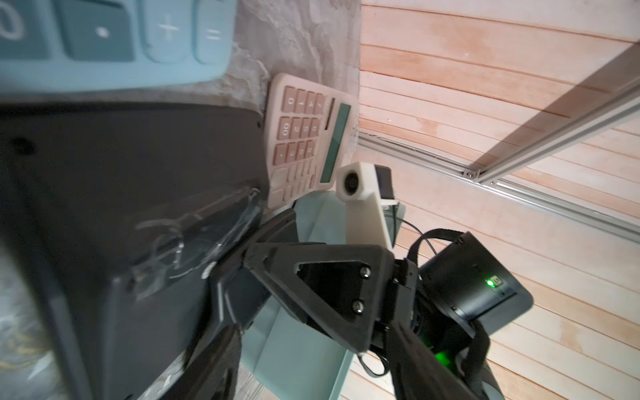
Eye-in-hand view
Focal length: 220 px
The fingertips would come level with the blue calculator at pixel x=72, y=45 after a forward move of 0.6 cm.
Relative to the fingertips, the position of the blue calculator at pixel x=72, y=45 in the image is higher.
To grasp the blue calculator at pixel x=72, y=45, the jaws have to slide left.
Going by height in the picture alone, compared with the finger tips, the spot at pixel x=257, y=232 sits higher.
